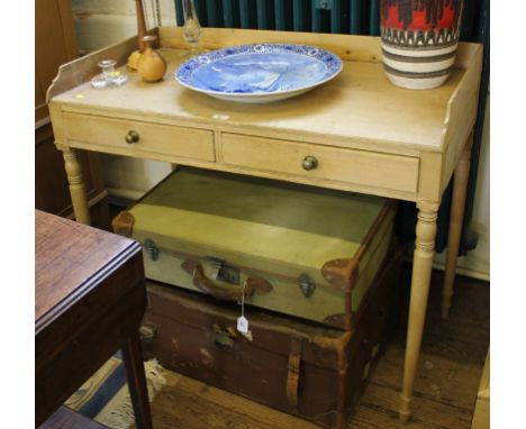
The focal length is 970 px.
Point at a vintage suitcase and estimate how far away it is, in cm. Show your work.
Location: (262, 242)
Opposite edges: (116, 219), (383, 259)
Size in pixels = √((383 − 116)² + (259 − 219)²) = 270 px
Actual size ≈ 65.6 cm
Distance from the camera = focal length × actual size ÷ size in pixels = 970 × 65.6 ÷ 270 = 235.7 cm
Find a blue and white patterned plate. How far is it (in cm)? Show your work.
Location: (259, 71)
Opposite edges: (175, 76), (341, 66)
Size in pixels = √((341 − 175)² + (76 − 66)²) = 166 px
Actual size ≈ 40.5 cm
Distance from the camera = focal length × actual size ÷ size in pixels = 970 × 40.5 ÷ 166 = 236.7 cm
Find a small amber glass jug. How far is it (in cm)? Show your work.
Location: (151, 62)
Opposite edges: (147, 36), (153, 81)
Size in pixels = √((153 − 147)² + (81 − 36)²) = 45 px
Actual size ≈ 11.3 cm
Distance from the camera = focal length × actual size ÷ size in pixels = 970 × 11.3 ÷ 45 = 243.6 cm
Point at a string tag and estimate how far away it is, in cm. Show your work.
Location: (244, 319)
Opposite edges: (243, 284), (248, 339)
Size in pixels = √((248 − 243)² + (339 − 284)²) = 55 px
Actual size ≈ 13.3 cm
Distance from the camera = focal length × actual size ÷ size in pixels = 970 × 13.3 ÷ 55 = 234.6 cm
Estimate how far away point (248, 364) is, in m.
2.408
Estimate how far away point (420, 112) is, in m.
2.168
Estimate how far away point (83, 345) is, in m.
1.740
